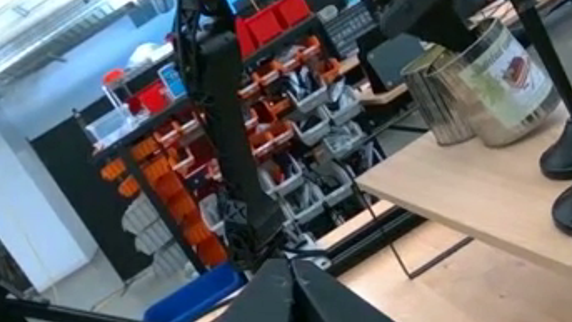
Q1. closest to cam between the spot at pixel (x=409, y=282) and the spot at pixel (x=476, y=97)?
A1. Should be the spot at pixel (x=476, y=97).

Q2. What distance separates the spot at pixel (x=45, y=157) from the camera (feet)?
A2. Estimated at 13.3 feet.

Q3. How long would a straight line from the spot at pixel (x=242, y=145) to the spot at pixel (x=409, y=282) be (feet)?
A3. About 0.9 feet apart.

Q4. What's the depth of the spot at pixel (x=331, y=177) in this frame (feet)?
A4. Roughly 8.2 feet.

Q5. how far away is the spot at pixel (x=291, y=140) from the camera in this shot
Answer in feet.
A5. Approximately 8.0 feet.

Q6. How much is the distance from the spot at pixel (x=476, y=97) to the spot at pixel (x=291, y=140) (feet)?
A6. Best guess: 6.5 feet.

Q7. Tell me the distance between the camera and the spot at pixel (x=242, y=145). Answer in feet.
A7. The depth is 2.4 feet.

